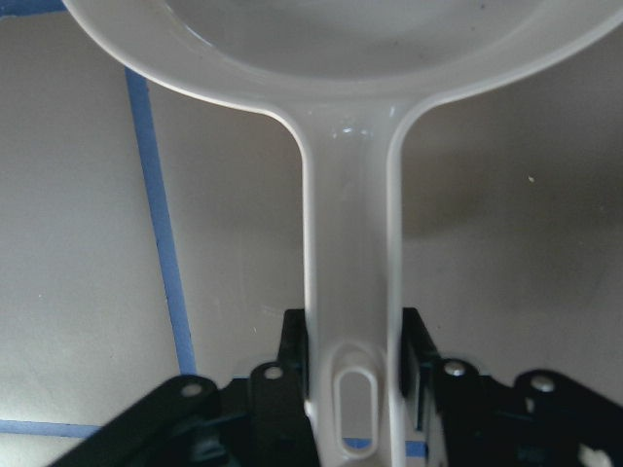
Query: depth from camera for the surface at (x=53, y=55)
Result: 213 millimetres
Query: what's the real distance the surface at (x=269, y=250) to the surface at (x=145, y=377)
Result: 108 millimetres
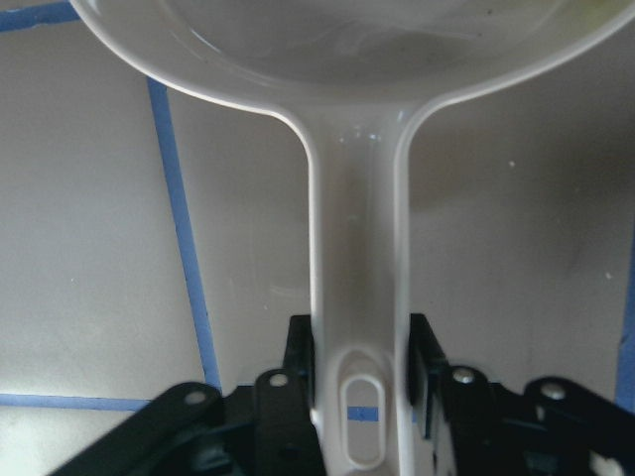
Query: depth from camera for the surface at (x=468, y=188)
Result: 233 millimetres
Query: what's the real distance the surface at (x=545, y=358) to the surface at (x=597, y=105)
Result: 134 millimetres
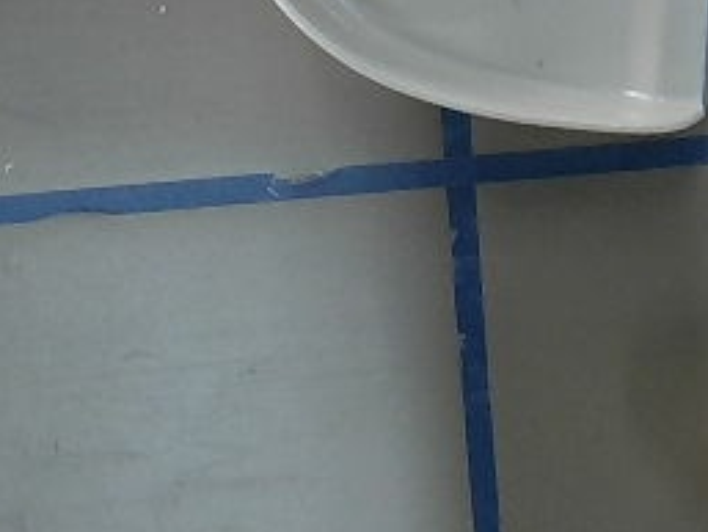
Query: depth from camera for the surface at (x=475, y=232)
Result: 444 millimetres
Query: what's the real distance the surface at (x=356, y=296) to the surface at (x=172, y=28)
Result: 110 millimetres
